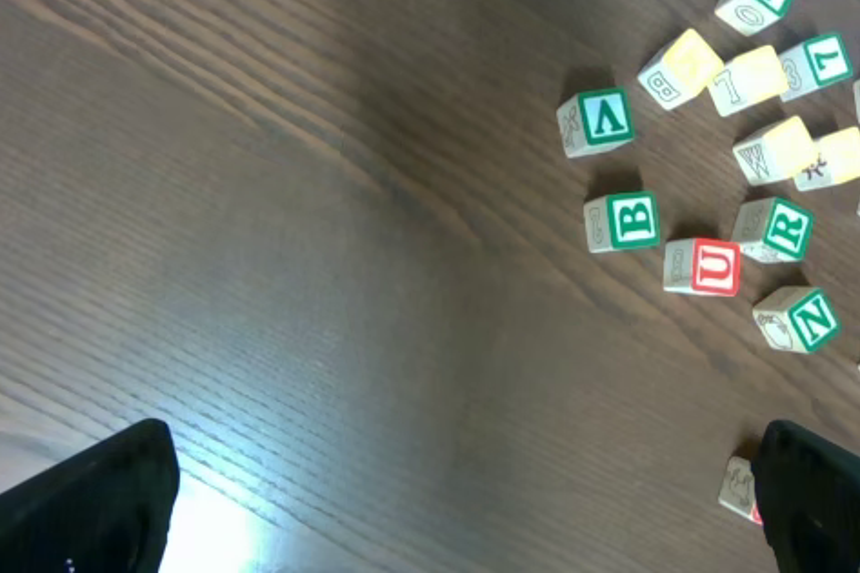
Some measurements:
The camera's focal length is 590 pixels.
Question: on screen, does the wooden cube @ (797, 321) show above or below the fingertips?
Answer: Above.

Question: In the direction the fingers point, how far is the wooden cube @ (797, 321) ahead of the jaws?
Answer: 219 millimeters.

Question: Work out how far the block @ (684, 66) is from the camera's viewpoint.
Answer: 338 millimeters.

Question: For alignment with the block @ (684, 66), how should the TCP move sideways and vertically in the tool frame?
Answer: Right by 129 millimeters / up by 16 millimeters.

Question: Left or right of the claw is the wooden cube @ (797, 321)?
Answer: Right.

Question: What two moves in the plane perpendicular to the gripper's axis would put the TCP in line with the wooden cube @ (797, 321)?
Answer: Right by 197 millimeters / down by 118 millimeters.

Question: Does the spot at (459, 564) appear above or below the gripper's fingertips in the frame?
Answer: Below.

